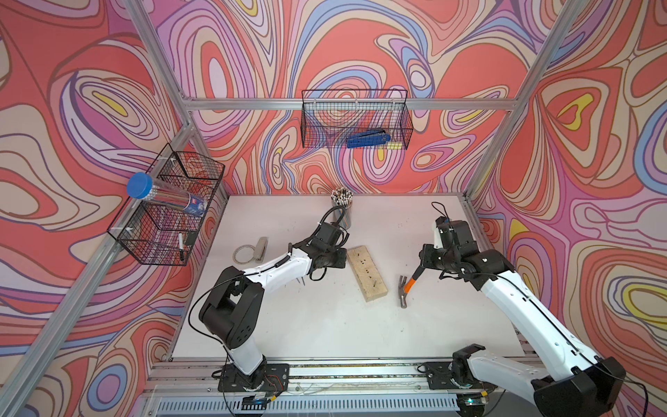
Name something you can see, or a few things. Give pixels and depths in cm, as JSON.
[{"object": "clear bottle blue cap", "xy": [141, 185], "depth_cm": 63.0}]
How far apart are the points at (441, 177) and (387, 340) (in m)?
0.778
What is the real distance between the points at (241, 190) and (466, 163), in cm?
106.3
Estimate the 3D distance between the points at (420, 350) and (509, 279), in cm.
43.1
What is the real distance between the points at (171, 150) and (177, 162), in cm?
3.8
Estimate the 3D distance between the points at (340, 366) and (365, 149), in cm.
82.3
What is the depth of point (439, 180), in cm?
122.0
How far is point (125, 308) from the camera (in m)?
0.677
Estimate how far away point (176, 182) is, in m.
0.771
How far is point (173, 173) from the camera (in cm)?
82.2
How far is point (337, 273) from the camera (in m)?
0.966
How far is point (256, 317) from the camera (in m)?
0.488
